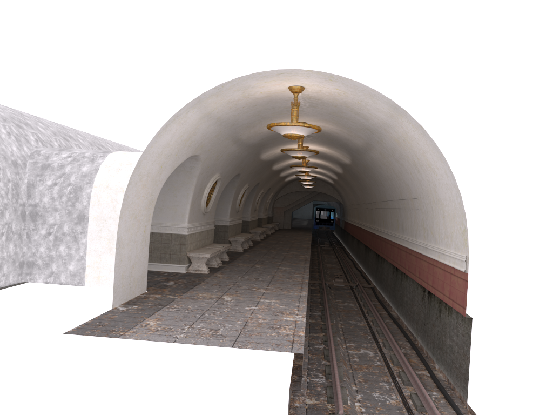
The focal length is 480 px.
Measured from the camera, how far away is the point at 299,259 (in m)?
16.7

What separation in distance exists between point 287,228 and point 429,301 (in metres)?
28.6

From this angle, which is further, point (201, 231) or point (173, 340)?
point (201, 231)

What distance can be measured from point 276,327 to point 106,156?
216 inches

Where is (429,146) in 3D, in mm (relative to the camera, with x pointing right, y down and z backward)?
(2489, -996, -7785)

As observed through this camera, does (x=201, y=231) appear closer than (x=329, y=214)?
Yes

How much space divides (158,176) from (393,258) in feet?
25.7

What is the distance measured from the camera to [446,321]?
870 centimetres

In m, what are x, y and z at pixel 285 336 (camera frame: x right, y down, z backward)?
(0.13, 1.82, -6.77)

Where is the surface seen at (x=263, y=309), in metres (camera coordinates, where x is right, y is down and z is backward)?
(-0.22, 1.79, -8.44)

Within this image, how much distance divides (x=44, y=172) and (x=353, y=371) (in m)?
7.32

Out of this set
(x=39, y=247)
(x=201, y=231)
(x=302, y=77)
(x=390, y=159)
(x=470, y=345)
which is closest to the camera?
(x=470, y=345)

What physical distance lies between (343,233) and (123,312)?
105 feet

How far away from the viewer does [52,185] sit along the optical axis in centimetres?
971

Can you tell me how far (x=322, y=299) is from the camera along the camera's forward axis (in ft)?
49.3

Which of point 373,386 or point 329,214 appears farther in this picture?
point 329,214

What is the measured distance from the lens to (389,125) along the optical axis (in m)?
8.92

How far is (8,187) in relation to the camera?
9.16 meters

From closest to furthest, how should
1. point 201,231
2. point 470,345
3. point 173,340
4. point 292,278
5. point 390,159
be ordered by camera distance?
point 173,340 → point 470,345 → point 390,159 → point 292,278 → point 201,231

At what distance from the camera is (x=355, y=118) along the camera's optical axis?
33.2ft

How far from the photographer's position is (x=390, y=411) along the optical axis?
719cm

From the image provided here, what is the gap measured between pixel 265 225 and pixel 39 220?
70.2ft

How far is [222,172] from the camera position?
13990 millimetres
